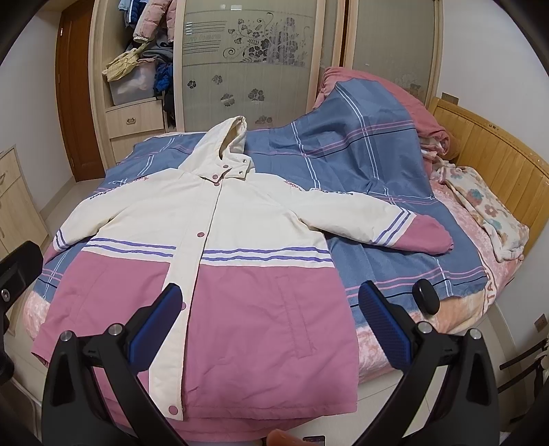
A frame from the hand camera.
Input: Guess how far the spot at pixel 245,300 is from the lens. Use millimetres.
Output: Roughly 303 millimetres from the viewpoint.
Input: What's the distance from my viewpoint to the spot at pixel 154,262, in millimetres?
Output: The depth is 332 millimetres.
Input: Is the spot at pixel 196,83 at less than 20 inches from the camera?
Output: No
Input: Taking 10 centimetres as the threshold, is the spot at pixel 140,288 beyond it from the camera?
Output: Yes
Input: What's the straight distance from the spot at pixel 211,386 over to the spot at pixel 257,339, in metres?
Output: 0.096 metres or so.
